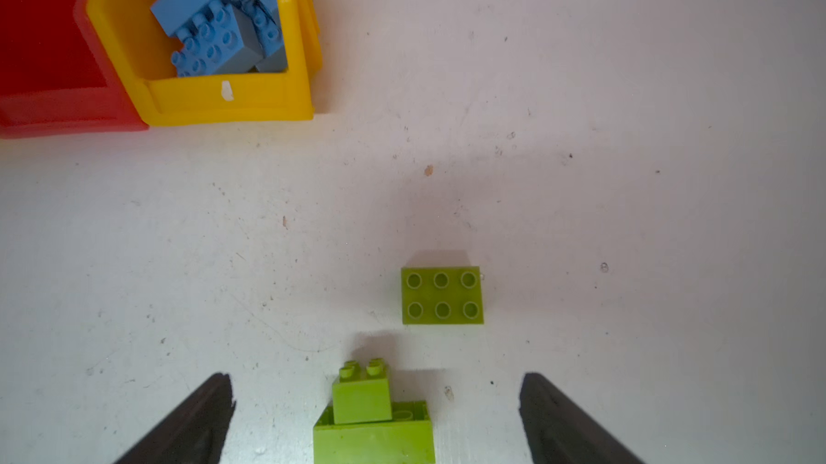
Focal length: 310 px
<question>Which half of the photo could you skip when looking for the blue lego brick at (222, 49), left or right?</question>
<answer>right</answer>
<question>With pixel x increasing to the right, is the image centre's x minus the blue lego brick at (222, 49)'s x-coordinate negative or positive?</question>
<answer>positive</answer>
